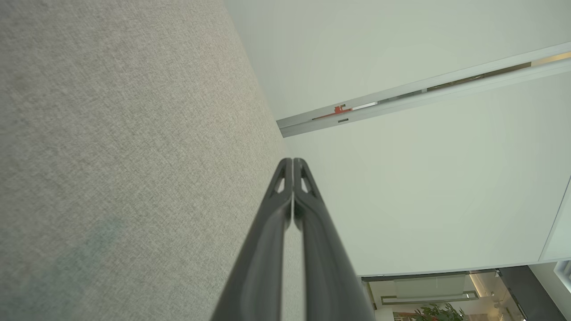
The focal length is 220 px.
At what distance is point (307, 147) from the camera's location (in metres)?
0.817

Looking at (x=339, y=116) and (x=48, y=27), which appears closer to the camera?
(x=48, y=27)

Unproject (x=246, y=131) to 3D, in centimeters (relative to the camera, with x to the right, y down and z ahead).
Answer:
(-5.4, -2.8, 30.5)

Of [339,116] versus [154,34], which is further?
[339,116]

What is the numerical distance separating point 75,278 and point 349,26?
70.2 cm

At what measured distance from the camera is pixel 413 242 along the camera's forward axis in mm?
1001

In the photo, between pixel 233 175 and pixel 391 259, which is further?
pixel 391 259

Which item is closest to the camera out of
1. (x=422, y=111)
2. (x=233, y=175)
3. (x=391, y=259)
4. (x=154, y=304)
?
(x=154, y=304)

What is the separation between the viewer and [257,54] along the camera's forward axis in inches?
26.42

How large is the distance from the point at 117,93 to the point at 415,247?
1.241m

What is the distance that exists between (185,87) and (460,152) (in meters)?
0.882

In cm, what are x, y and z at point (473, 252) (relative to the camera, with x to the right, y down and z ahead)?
(88.5, 47.6, 97.8)

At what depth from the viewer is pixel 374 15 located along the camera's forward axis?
1.876 ft

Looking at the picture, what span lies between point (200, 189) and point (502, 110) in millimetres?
890

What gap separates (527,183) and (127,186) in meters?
1.177

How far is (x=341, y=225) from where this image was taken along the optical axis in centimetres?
100.1

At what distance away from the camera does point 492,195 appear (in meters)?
0.808

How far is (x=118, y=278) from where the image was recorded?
0.128 metres

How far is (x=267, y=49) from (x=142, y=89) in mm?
561

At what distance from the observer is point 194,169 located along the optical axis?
0.199m

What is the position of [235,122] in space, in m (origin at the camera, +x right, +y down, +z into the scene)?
(-0.064, -0.037, 0.282)

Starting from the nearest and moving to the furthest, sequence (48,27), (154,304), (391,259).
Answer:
(48,27)
(154,304)
(391,259)

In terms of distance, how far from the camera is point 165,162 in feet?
0.563
